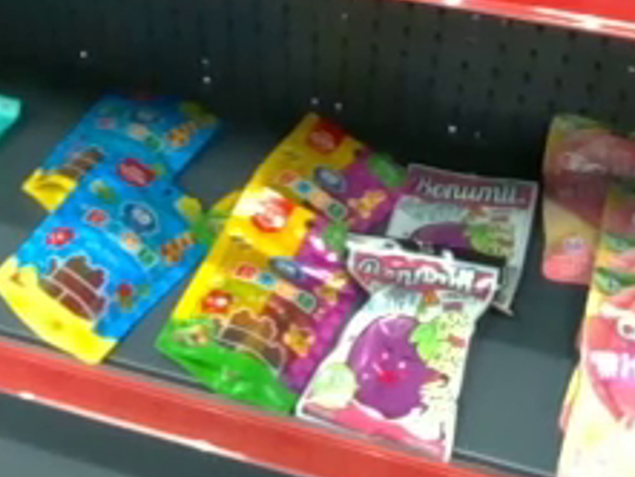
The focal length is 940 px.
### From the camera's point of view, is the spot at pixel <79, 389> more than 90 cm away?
No

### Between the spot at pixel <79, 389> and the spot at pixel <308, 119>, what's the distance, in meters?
0.296 m

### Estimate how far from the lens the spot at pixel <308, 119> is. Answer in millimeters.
803 mm

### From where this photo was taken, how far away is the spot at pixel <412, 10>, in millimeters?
728 mm

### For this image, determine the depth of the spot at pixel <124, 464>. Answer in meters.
1.030 m

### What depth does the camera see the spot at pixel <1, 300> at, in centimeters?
69.3 cm

